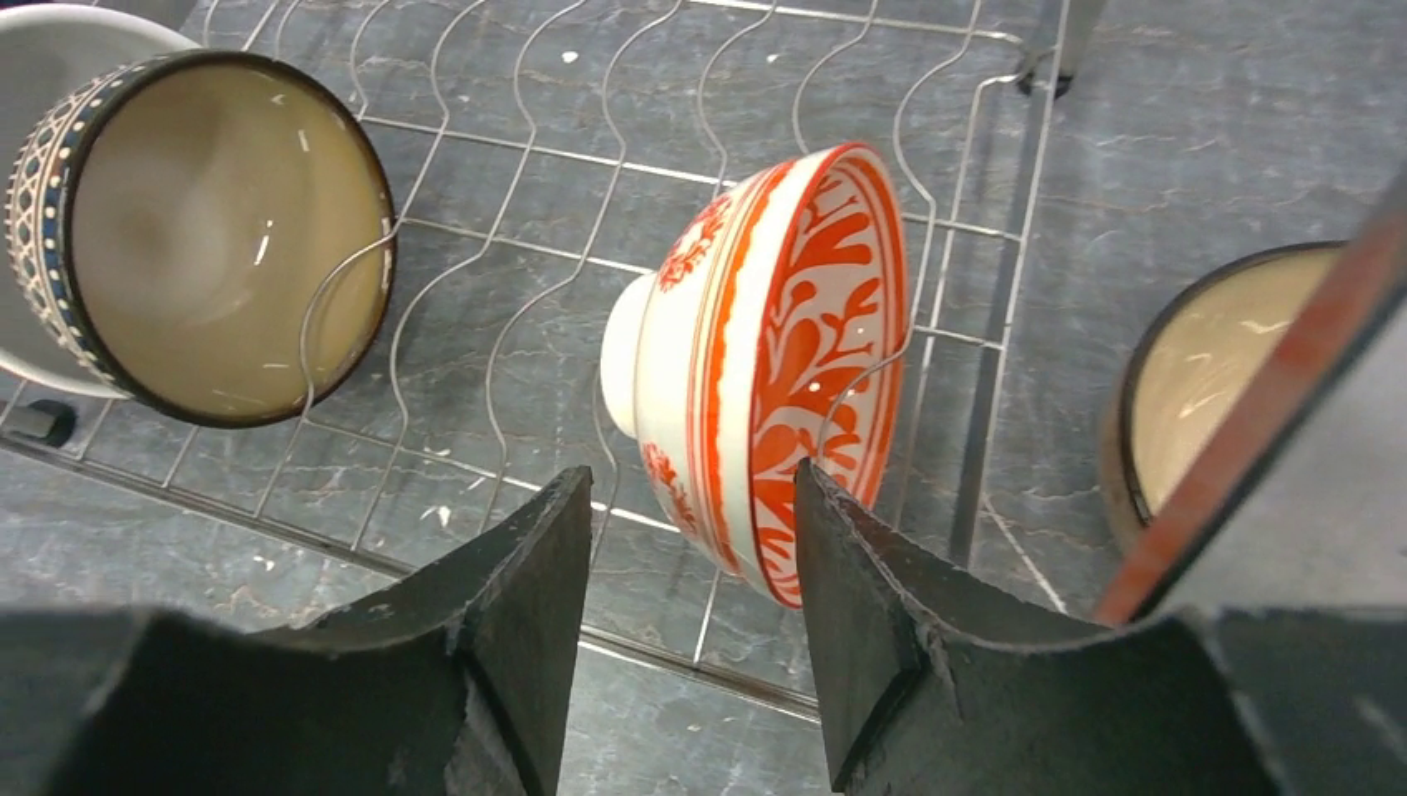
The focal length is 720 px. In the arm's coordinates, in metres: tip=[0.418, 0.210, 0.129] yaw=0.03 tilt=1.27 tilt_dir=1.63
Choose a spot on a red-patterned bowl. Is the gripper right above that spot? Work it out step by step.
Red-patterned bowl: pixel (749, 330)
Going straight down, the gripper lands at: (692, 480)
Gap right in the picture ≈ 0.013 m
Gap up in the picture ≈ 0.023 m
Picture right, in the arm's axes = (cos(yaw), sin(yaw)) = (cos(0.03), sin(0.03)) = (1.000, 0.030)
Picture up, in the arm's axes = (-sin(yaw), cos(yaw)) = (-0.030, 1.000)
Move = gap right · picture right + gap up · picture up = 0.013 · (1.000, 0.030) + 0.023 · (-0.030, 1.000) = (0.012, 0.023) m
Goal = tip + move = (0.418, 0.210) + (0.012, 0.023) = (0.430, 0.233) m
Length of the move = √(0.012² + 0.023²) = 0.026 m
Lined up (within 0.02 m)? 0.026 ≥ 0.02, so no
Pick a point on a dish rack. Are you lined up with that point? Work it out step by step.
Dish rack: pixel (564, 120)
Going straight down, the gripper lands at: (692, 480)
Gap right in the picture ≈ -0.074 m
Gap up in the picture ≈ 0.205 m
Picture right, in the arm's axes = (cos(yaw), sin(yaw)) = (cos(0.03), sin(0.03)) = (1.000, 0.030)
Picture up, in the arm's axes = (-sin(yaw), cos(yaw)) = (-0.030, 1.000)
Move = gap right · picture right + gap up · picture up = -0.074 · (1.000, 0.030) + 0.205 · (-0.030, 1.000) = (-0.080, 0.203) m
Goal = tip + move = (0.418, 0.210) + (-0.080, 0.203) = (0.338, 0.413) m
Length of the move = √((-0.080)² + 0.203²) = 0.218 m
Lined up (within 0.02 m)? 0.218 ≥ 0.02, so no
